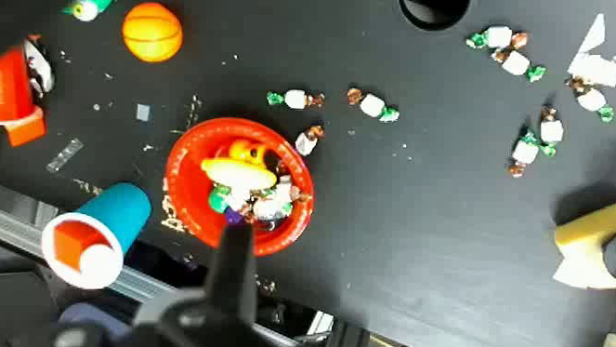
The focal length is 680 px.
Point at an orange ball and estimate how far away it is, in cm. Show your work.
Position in the image: (151, 30)
Opposite edges: (130, 11), (174, 54)
Size in the image = sqrt((174 - 130)**2 + (54 - 11)**2) = 62 px
Physical size ~ 6.5 cm
Distance = focal length * physical size / size in the image = 680 * 6.5 / 62 = 71.3 cm
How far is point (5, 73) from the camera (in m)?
0.781
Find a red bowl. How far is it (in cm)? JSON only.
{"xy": [210, 137], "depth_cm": 76.9}
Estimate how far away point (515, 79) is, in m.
0.717
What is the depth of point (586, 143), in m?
0.730
